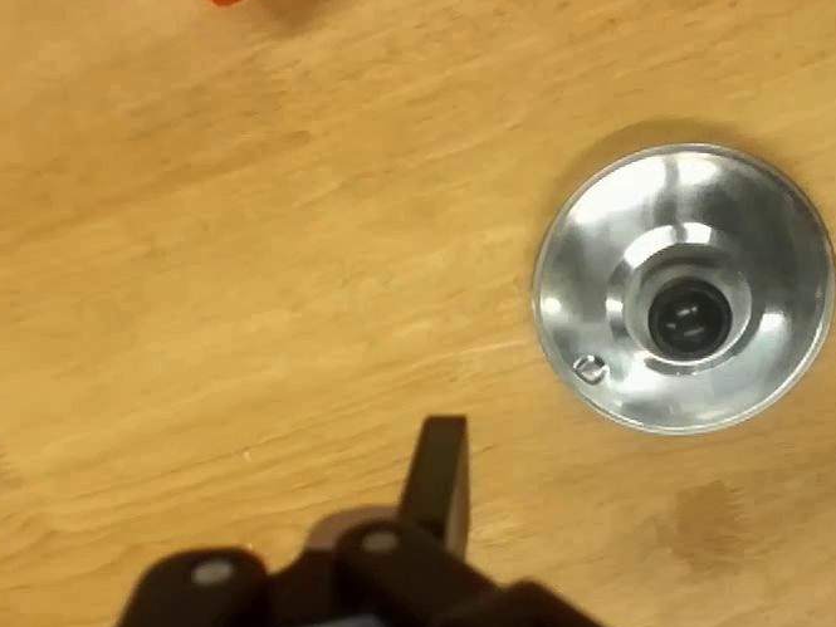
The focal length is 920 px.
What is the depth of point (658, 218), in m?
0.280
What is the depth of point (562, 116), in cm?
28.4
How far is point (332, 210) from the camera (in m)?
0.295
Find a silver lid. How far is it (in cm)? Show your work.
Position in the image: (684, 287)
Edge pixels: (584, 397), (786, 178)
Size in pixels = sqrt((786 - 584)^2 + (397 - 178)^2) = 298 px
Actual size: about 9.4 cm
Depth = focal length * actual size / size in pixels = 920 * 9.4 / 298 = 29.0 cm
